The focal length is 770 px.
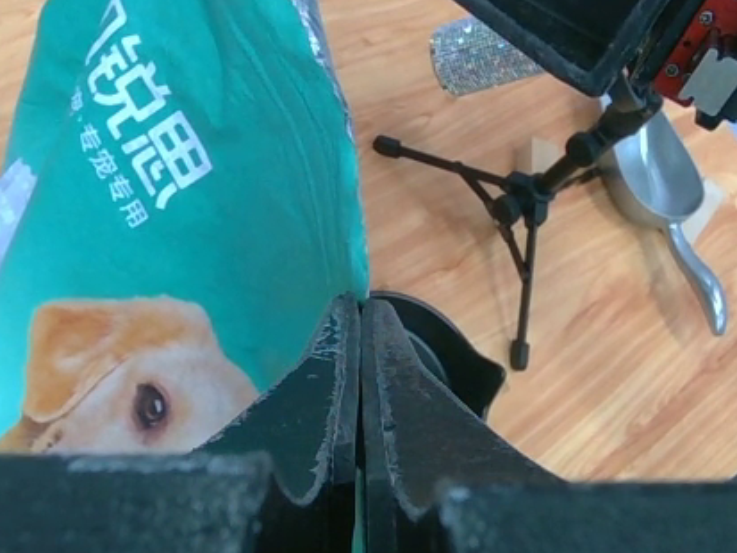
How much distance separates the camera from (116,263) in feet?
0.625

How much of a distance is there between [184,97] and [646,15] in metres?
0.103

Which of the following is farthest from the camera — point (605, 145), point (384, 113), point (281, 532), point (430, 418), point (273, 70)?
point (384, 113)

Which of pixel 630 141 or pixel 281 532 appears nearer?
pixel 281 532

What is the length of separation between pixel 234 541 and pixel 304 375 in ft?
0.234

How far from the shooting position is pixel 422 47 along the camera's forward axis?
64.1 centimetres

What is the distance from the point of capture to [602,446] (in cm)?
56.9

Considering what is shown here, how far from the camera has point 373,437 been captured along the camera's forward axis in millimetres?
85

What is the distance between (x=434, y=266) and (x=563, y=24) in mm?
445

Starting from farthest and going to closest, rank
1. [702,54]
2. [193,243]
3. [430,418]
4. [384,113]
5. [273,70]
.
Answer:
[384,113], [193,243], [273,70], [702,54], [430,418]

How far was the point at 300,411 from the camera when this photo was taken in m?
0.092

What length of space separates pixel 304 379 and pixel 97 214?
109 millimetres

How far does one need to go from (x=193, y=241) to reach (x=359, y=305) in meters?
0.060

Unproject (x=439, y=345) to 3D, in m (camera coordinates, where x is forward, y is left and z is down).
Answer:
(0.510, -0.047, 0.044)

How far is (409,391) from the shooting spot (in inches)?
3.88

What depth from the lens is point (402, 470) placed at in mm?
74

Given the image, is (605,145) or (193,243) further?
(605,145)

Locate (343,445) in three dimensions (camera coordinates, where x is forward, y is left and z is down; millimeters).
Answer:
(84, 3, 18)

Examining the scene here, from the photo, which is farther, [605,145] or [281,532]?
[605,145]

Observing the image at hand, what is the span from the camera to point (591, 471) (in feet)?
1.834

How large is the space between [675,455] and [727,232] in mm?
220

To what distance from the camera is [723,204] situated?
70.0 centimetres

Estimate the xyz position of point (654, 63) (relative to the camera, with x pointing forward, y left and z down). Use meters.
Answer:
(0.127, -0.048, -0.036)
